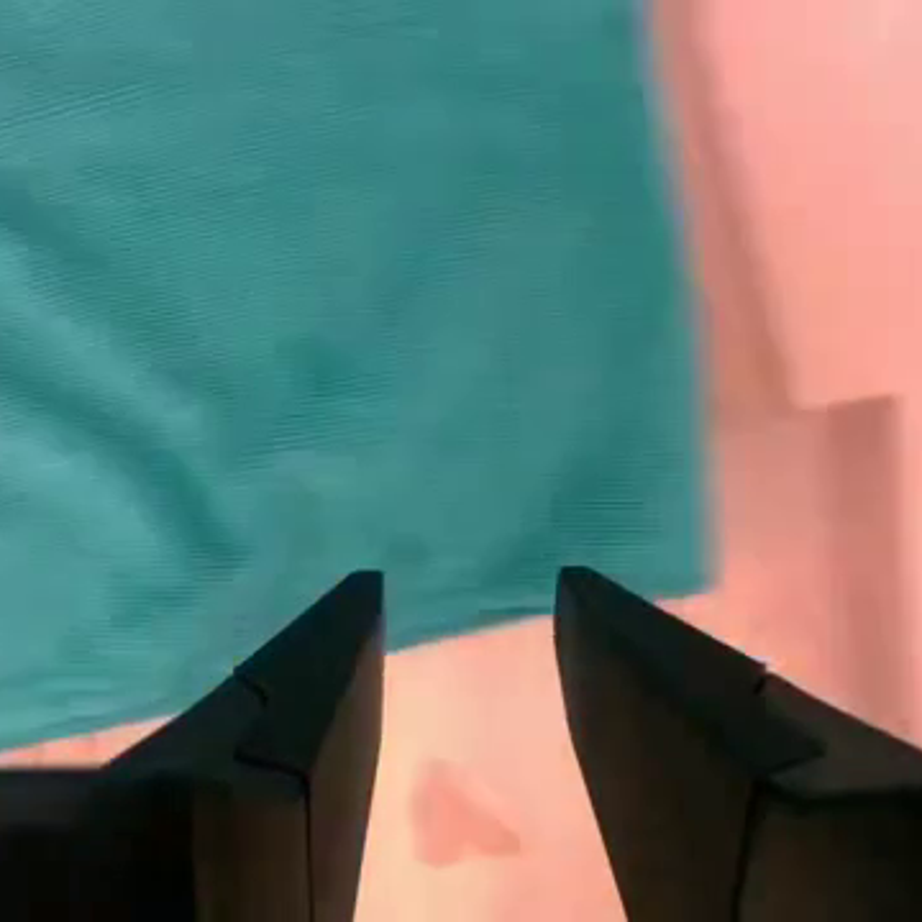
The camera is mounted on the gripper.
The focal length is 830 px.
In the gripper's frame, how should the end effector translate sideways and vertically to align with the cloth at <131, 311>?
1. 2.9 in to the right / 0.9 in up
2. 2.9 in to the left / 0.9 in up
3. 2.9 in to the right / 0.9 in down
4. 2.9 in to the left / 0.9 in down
2
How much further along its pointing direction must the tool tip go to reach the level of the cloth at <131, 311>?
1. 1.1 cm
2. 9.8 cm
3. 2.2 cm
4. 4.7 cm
2
